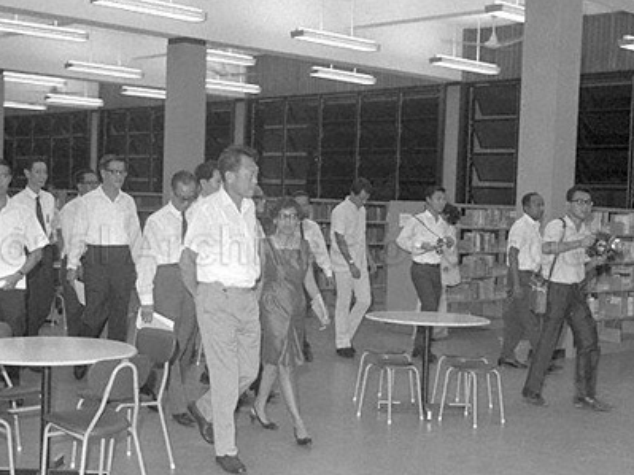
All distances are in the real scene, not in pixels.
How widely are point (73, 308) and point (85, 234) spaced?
1148 millimetres

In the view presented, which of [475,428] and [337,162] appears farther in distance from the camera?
[337,162]

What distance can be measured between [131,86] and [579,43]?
36.9ft

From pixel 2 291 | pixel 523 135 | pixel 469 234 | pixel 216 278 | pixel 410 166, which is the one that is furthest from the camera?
pixel 410 166

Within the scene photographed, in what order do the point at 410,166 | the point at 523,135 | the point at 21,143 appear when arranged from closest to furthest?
the point at 523,135 → the point at 410,166 → the point at 21,143

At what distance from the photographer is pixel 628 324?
11.8 meters

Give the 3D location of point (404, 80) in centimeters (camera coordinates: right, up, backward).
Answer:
(148, 266, -1728)

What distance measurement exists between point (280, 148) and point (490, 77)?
468 cm

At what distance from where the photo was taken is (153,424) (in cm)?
636

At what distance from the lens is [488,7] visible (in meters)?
10.8

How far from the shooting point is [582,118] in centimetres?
1497

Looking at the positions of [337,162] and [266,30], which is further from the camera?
[337,162]

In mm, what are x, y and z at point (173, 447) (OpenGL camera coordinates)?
(-823, -1208, -5830)

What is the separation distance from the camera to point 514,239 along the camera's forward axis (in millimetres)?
8616

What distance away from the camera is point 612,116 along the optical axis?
580 inches

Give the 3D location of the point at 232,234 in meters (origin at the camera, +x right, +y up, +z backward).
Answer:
(-0.44, 0.02, -5.30)

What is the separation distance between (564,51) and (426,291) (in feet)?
8.49

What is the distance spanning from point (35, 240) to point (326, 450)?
2.26 meters

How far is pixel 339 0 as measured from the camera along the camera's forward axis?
14253 millimetres

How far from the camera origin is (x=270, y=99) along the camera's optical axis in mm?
19293

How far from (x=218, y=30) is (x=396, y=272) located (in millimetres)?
4142

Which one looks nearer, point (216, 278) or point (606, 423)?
point (216, 278)

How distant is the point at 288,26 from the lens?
1370 cm
